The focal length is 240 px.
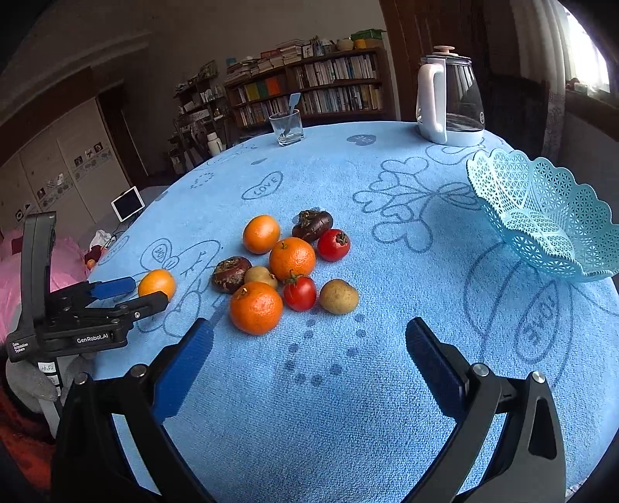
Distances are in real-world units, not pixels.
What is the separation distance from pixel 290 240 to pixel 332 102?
78.30 inches

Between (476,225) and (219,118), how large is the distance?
8.576ft

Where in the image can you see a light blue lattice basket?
(549, 224)

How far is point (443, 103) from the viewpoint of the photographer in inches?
12.26

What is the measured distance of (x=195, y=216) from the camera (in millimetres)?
348

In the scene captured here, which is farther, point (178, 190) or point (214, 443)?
point (178, 190)

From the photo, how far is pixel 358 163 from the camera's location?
1.150 feet

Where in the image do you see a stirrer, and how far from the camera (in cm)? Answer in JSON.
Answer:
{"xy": [286, 126], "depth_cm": 49.6}

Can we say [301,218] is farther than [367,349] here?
Yes

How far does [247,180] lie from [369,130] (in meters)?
0.31

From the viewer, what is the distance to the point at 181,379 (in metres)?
0.07

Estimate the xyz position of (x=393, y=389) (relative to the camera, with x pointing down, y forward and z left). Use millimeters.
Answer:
(81, 118, -51)

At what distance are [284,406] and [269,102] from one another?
2.47 m

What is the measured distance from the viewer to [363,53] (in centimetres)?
128.6

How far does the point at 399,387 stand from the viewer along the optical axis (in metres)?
0.12

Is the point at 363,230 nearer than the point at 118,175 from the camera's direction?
Yes

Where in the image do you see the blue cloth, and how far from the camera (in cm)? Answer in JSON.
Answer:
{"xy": [348, 406], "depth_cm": 11.7}

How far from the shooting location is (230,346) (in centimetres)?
16.4

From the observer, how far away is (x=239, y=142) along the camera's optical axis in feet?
7.68

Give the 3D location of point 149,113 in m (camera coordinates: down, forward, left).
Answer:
(-2.468, 2.973, 2.786)
